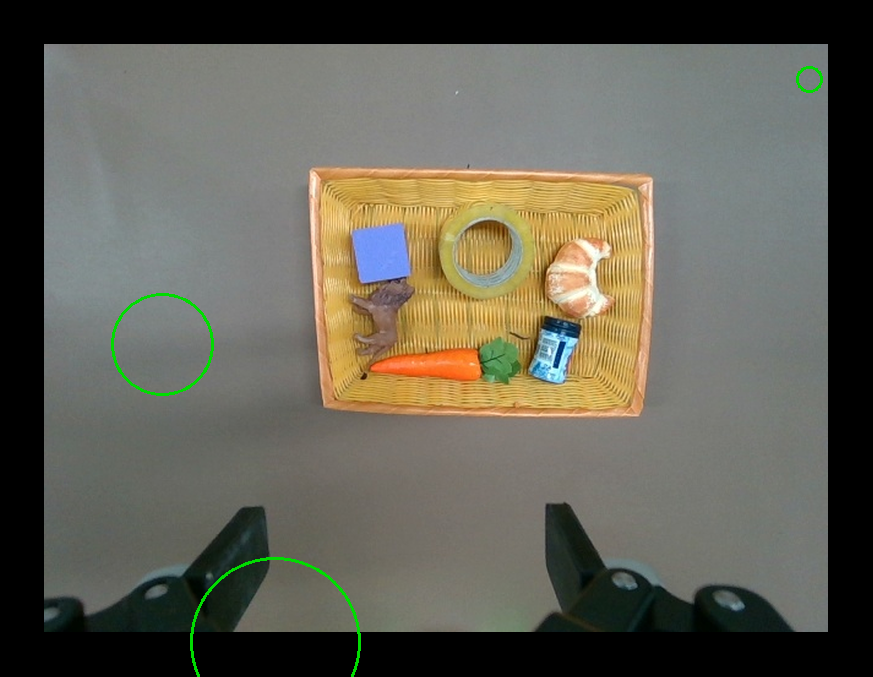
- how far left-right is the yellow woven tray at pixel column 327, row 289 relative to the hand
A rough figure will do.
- 117 millimeters left
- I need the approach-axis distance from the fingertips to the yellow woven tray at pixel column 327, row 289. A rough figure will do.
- 407 millimeters
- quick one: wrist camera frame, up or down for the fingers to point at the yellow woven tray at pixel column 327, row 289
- up
